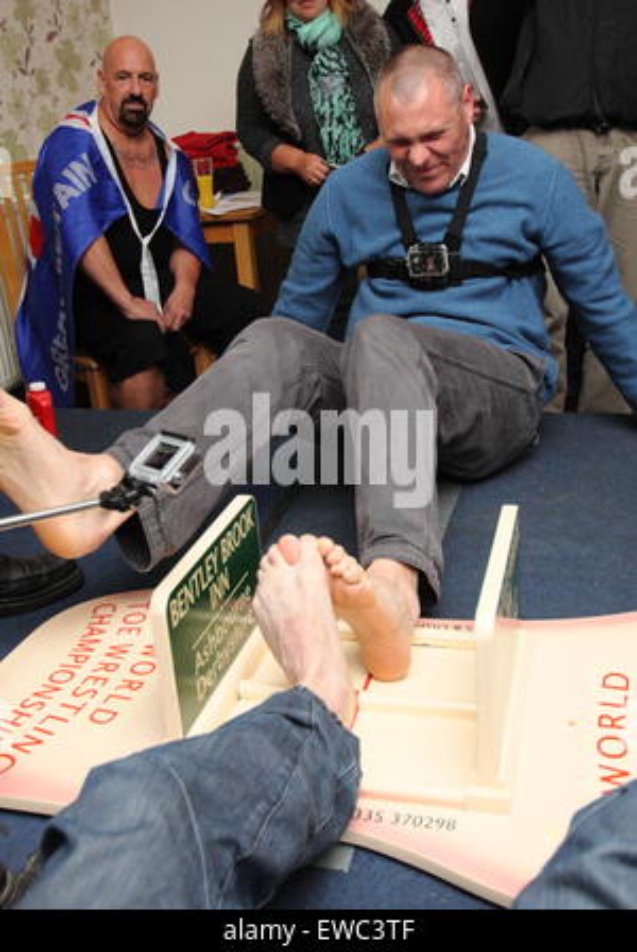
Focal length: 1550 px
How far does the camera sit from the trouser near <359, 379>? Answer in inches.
It's 104.5 in away.

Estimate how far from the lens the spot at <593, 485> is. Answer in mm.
About 3010 mm.

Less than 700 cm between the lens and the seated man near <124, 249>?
yes

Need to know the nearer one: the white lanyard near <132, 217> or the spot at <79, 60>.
the white lanyard near <132, 217>

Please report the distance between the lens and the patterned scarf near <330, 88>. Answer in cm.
The depth is 376.2 cm.

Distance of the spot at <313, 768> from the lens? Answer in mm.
Maybe 2132 mm.

